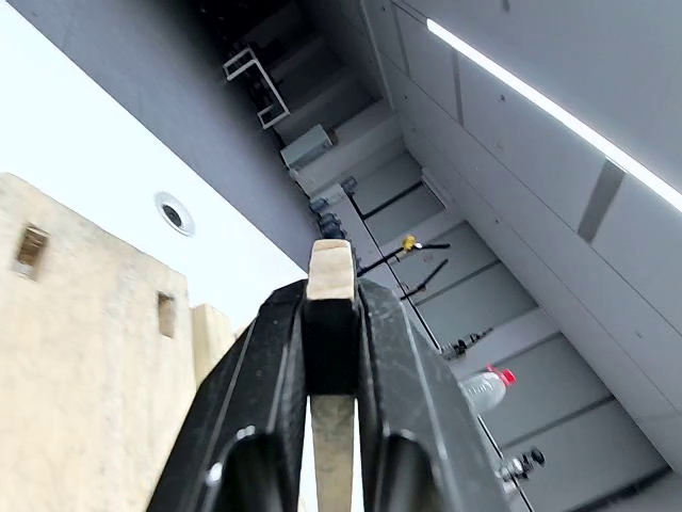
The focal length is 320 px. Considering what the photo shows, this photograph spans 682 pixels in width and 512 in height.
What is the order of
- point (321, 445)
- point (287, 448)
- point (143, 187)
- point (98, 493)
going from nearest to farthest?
point (287, 448) → point (321, 445) → point (98, 493) → point (143, 187)

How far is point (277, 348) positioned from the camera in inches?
2.59

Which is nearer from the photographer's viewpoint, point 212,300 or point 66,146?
point 66,146

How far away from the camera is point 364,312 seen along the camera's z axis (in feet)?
0.24

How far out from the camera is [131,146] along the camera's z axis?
367 mm

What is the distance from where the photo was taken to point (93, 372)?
0.553 ft

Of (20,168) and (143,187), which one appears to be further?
(143,187)

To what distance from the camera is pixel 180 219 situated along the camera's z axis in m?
0.38

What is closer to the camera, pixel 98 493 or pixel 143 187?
pixel 98 493

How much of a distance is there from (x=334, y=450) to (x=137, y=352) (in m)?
0.17

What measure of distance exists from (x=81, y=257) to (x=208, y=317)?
115 mm

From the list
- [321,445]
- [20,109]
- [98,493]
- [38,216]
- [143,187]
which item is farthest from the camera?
[143,187]

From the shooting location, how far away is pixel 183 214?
0.39 m

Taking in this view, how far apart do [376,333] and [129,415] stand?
175 millimetres

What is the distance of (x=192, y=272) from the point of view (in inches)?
13.74

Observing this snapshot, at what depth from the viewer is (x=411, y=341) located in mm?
66

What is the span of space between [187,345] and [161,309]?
0.03 meters

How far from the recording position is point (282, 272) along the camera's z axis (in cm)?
62.4

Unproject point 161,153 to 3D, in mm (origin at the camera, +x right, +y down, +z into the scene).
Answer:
(-232, -155, 421)

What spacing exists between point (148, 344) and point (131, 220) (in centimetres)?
15.0

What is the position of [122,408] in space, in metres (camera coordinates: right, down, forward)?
(-0.117, 0.072, 0.173)

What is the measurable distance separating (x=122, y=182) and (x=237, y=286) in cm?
17.1

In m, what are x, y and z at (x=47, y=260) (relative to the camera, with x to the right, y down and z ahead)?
(-0.160, -0.006, 0.176)
